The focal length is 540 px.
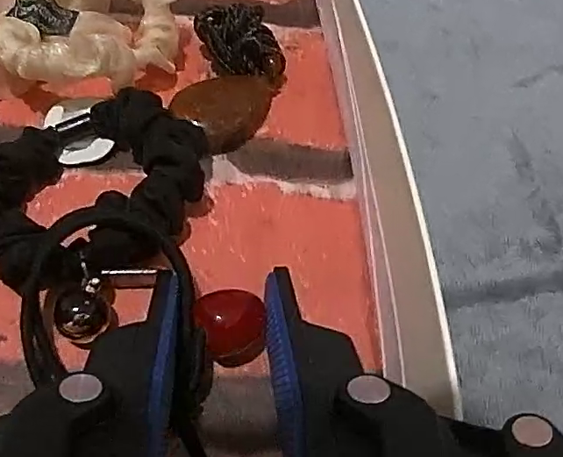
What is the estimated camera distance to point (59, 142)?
14.8 cm

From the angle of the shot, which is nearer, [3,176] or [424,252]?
[424,252]

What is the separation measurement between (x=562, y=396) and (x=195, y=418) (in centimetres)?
10.1

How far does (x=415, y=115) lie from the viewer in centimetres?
19.3

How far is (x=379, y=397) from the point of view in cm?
8.0

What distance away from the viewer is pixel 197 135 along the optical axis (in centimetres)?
15.0

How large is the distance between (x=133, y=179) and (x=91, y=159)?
0.046 ft

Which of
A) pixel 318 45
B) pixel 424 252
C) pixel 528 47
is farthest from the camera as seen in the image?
pixel 528 47

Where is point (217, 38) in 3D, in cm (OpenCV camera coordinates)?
(-2.1, -6.5, 17.7)

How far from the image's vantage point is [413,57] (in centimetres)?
21.3

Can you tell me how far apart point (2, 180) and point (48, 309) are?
0.131ft

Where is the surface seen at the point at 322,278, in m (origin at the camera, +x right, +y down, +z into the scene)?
(0.011, 0.014, 0.146)

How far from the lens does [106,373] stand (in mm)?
84

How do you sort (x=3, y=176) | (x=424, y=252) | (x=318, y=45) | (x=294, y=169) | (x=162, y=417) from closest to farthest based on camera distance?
(x=162, y=417)
(x=424, y=252)
(x=3, y=176)
(x=294, y=169)
(x=318, y=45)

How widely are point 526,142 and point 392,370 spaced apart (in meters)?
0.115

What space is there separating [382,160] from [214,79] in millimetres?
65

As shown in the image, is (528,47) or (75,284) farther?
(528,47)

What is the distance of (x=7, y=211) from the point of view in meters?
0.132

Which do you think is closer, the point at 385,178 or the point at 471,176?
the point at 385,178

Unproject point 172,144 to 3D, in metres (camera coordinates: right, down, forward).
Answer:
(-0.030, -0.023, 0.145)

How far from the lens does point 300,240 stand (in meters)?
0.152

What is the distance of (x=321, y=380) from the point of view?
8.7 cm

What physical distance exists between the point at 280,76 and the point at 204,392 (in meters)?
0.113
